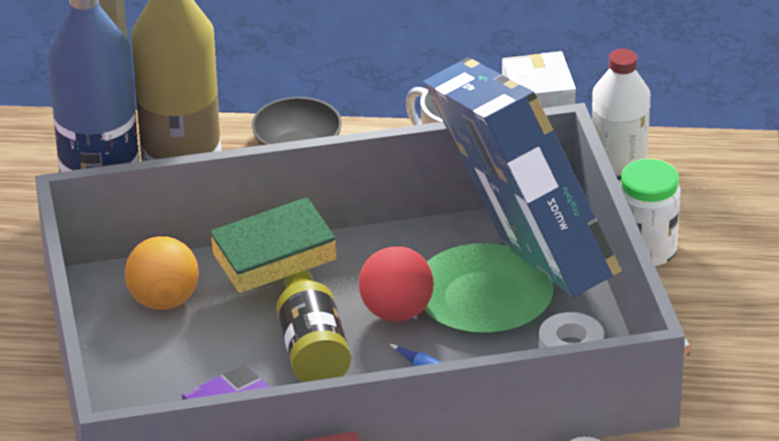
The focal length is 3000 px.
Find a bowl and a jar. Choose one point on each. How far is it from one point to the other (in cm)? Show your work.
Bowl: pixel (295, 120), depth: about 343.7 cm
Jar: pixel (654, 205), depth: about 318.0 cm
Gap in the image plane: about 40.1 cm
Depth gap = 343.7 - 318.0 = 25.7 cm
Straight-line distance = sqrt(gap in the image plane^2 + depth gap^2) = sqrt(40.1^2 + 25.7^2) = 47.6 cm
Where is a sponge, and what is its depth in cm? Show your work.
Pixel: (273, 244)
Edges: (221, 263), (326, 226)
Apparent size = sqrt((326 - 221)^2 + (263 - 226)^2) = 111 px
True size: about 11.8 cm
Depth = focal length * true size / apparent size = 3000 * 11.8 / 111 = 318.9 cm
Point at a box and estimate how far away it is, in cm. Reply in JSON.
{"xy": [523, 175], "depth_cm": 294.8}
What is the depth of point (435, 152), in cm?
325.5
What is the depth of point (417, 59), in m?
4.644
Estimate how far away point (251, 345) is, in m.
3.140
